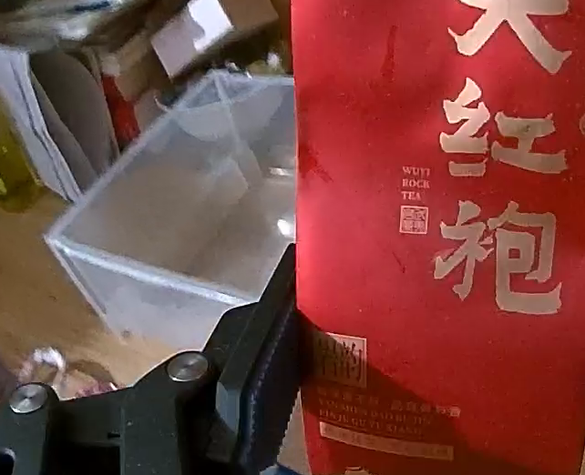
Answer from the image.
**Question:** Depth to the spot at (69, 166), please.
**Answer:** That's 0.401 m.

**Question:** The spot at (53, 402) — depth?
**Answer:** 0.082 m.

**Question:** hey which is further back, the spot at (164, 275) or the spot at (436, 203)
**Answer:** It's the spot at (164, 275).

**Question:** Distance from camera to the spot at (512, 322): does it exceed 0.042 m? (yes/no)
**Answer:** Yes.

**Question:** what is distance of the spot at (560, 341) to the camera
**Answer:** Estimated at 0.083 m.

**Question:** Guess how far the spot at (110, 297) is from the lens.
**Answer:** The camera is 0.286 m from the spot at (110, 297).

